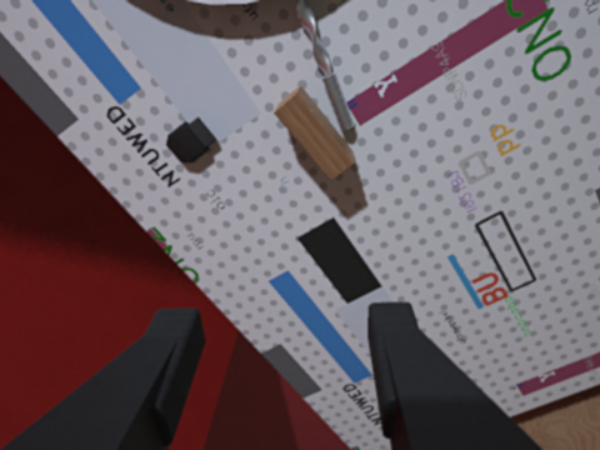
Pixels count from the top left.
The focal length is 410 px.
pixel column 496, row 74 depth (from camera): 27.3 centimeters.
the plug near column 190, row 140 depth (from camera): 30.2 centimeters.
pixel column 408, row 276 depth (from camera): 35.2 centimeters.
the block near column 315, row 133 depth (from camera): 27.0 centimeters.
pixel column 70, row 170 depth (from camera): 76.8 centimeters.
